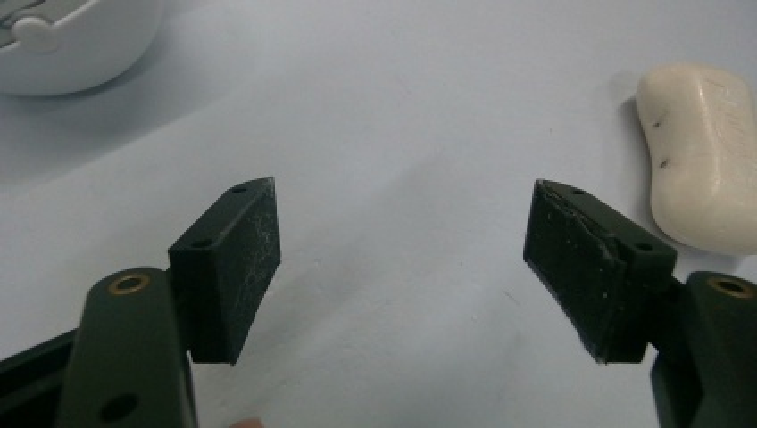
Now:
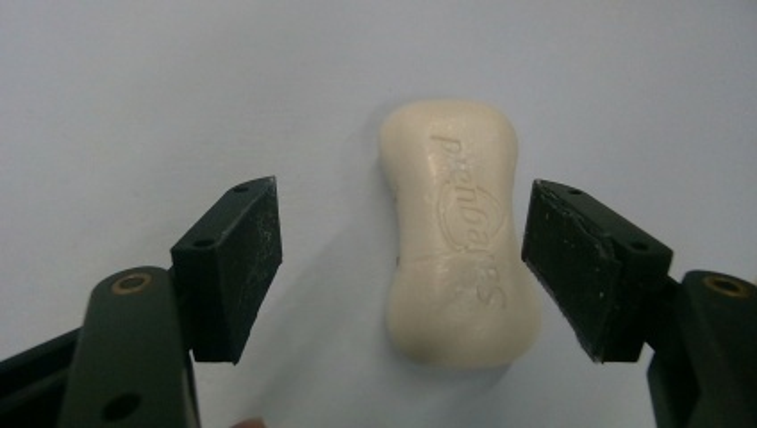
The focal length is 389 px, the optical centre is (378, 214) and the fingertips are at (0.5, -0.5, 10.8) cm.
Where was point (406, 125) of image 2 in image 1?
[677, 72]
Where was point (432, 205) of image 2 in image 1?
[708, 122]
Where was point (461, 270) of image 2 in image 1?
[737, 166]
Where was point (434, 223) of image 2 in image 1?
[712, 133]
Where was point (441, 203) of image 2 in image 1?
[716, 122]
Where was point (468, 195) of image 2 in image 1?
[735, 120]
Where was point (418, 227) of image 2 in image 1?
[695, 136]
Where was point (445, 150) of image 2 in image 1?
[715, 90]
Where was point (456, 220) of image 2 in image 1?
[728, 133]
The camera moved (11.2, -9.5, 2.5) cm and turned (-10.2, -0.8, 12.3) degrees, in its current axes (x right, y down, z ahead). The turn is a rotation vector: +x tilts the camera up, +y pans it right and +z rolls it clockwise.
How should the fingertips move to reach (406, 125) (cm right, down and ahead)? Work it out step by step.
In image 1: (677, 72)
Lens distortion: small
Corrected for the turn = (677, 72) rotated by (10.2, 0.8, -12.3) degrees = (668, -86)
Parallax in x = 668 - 406 = 262 px
Pixels from centre = 668 - 378 = 290 px
Depth = (focal length × move right - pixels from centre × move ahead) / parallax = (389 × 11.2 - 290 × 2.5) / 262 = (4356.8 - 725) / 262 = 3631.8 / 262 = 13.9 cm
Right of the camera = (x - centre x) × depth / focal length = (406 - 378) × 13.9 / 389 = 1.0 cm
Down from the camera = (y - centre y) × depth / focal length = (125 - 214) × 13.9 / 389 = -3.2 cm
From the fingertips = (right, down, depth) - fingertips = (1.0, -3.2, 13.9) - (0.5, -0.5, 10.8) = (0.5, -2.7, 3.1) cm
Is that point where the fingertips would close? no
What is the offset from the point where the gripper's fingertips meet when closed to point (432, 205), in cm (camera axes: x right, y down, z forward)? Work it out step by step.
In image 1: (708, 122)
Lens distortion: small
Corrected for the turn = (708, 122) rotated by (10.2, 0.8, -12.3) degrees = (707, -34)
Parallax in x = 707 - 432 = 275 px
Pixels from centre = 707 - 378 = 329 px
Depth = (focal length × move right - pixels from centre × move ahead) / parallax = (389 × 11.2 - 329 × 2.5) / 275 = (4356.8 - 822.5) / 275 = 3534.3 / 275 = 12.9 cm
Right of the camera = (x - centre x) × depth / focal length = (432 - 378) × 12.9 / 389 = 1.8 cm
Down from the camera = (y - centre y) × depth / focal length = (205 - 214) × 12.9 / 389 = -0.3 cm
From the fingertips = (right, down, depth) - fingertips = (1.8, -0.3, 12.9) - (0.5, -0.5, 10.8) = (1.3, 0.2, 2.1) cm
Is that point where the fingertips would close? no
